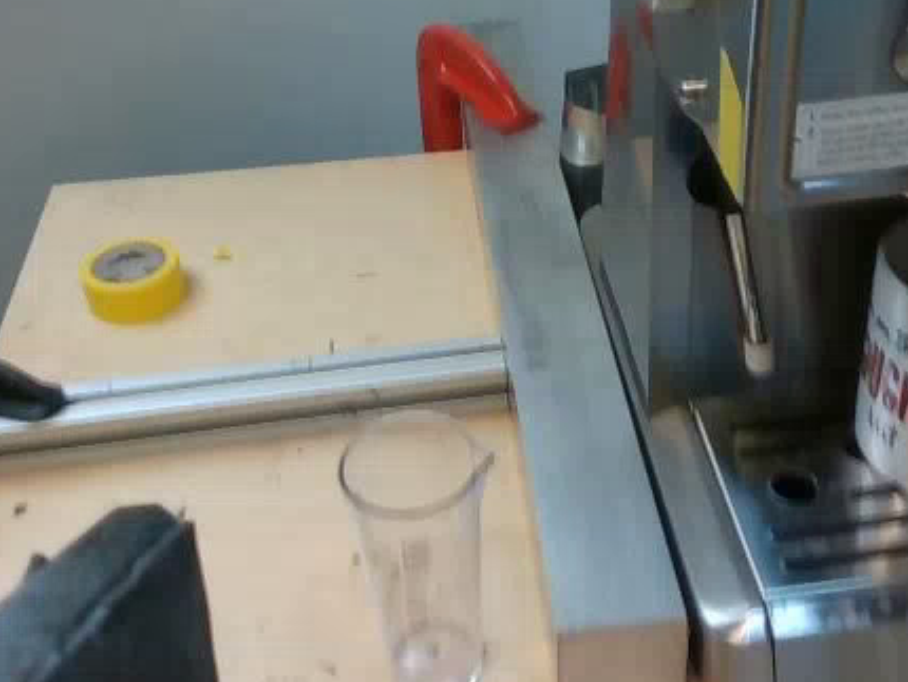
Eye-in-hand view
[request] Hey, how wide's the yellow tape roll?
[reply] 54 mm
